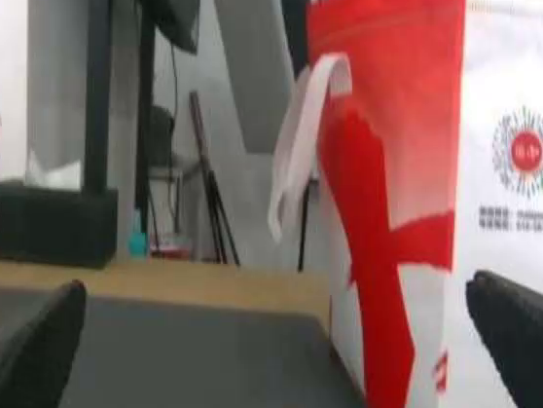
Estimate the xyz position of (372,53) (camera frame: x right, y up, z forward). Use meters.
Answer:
(0.075, 0.084, 0.365)

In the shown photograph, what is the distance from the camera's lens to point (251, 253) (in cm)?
337.4

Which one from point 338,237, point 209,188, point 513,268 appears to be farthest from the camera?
point 209,188

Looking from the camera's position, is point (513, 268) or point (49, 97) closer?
point (513, 268)

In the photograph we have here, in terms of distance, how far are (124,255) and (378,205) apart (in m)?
0.623

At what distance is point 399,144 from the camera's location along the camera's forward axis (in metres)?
0.351

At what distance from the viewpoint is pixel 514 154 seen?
1.078ft

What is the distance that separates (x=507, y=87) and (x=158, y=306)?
18.37 inches

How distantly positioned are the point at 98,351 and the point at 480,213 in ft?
1.237

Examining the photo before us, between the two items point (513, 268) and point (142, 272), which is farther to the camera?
point (142, 272)

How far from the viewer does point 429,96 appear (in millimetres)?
339

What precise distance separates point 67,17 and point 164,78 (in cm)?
207.7

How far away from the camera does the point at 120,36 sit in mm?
1315

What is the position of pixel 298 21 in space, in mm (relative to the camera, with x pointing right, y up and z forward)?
(101, 523, 1865)

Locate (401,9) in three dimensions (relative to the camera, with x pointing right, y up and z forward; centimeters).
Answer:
(9.2, 10.3, 34.9)

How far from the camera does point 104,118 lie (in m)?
0.984

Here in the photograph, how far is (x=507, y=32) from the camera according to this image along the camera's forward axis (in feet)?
1.093

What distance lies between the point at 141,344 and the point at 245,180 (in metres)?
2.817

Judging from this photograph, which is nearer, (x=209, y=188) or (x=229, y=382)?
(x=229, y=382)

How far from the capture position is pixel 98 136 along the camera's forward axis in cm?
98.8

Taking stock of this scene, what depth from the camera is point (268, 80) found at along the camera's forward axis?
6.224ft

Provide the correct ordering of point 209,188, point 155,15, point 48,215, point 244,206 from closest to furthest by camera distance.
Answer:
point 48,215 < point 155,15 < point 209,188 < point 244,206

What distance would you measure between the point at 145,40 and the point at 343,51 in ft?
3.824
